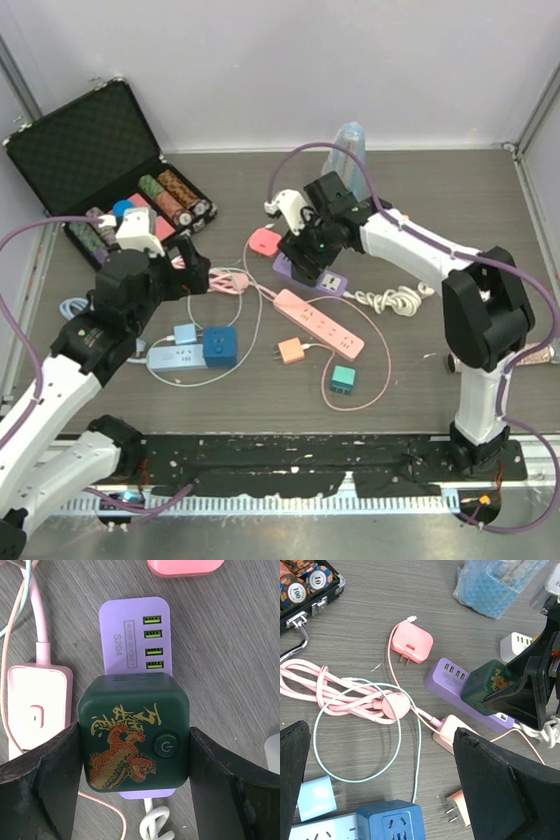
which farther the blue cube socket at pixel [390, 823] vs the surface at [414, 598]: The surface at [414, 598]
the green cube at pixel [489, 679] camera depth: 36 cm
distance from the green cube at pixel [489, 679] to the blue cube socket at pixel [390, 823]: 22 cm
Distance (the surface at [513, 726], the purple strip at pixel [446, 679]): 14 cm
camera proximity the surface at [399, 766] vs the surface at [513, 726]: The surface at [399, 766]
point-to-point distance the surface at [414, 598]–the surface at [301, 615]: 22 cm
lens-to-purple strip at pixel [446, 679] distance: 41 cm
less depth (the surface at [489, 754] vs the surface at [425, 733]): The surface at [489, 754]
